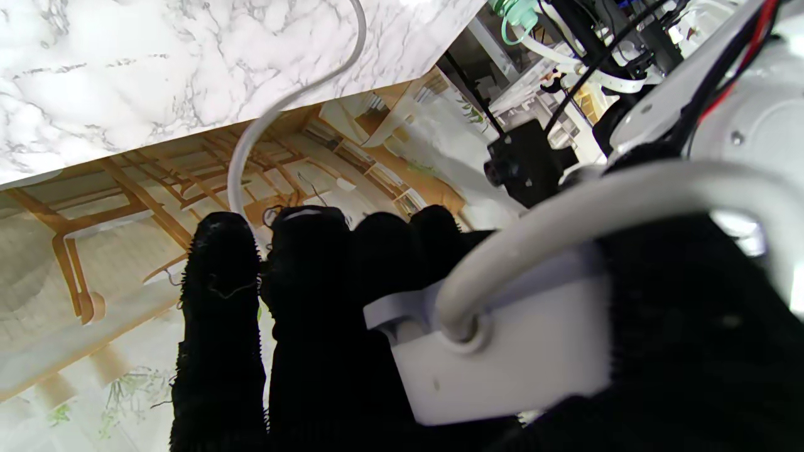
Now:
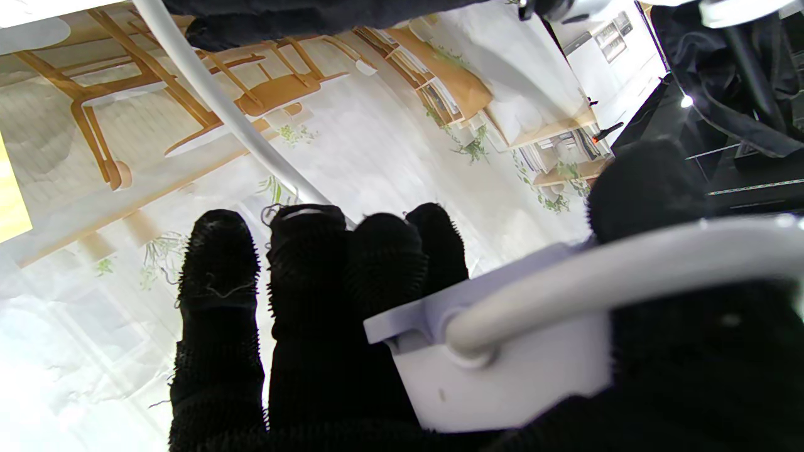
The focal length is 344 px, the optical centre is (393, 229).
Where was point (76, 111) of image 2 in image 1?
[57, 244]
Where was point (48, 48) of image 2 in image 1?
[39, 184]
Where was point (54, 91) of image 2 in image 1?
[38, 225]
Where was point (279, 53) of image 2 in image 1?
[265, 176]
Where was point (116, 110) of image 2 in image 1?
[99, 241]
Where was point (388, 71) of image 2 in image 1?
[366, 185]
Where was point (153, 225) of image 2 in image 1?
[122, 360]
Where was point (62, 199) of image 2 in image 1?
[26, 339]
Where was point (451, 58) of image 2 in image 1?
[424, 169]
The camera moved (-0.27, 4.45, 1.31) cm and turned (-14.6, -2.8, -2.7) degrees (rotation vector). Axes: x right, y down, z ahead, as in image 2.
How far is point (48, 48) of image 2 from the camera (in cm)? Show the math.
Match in image 1: (39, 184)
Lens distortion: too large to triangulate
Depth by eye ≈ 51.9 cm
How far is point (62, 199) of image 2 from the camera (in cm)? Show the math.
Match in image 1: (26, 339)
Lens distortion: too large to triangulate
Depth by eye ≈ 46.3 cm
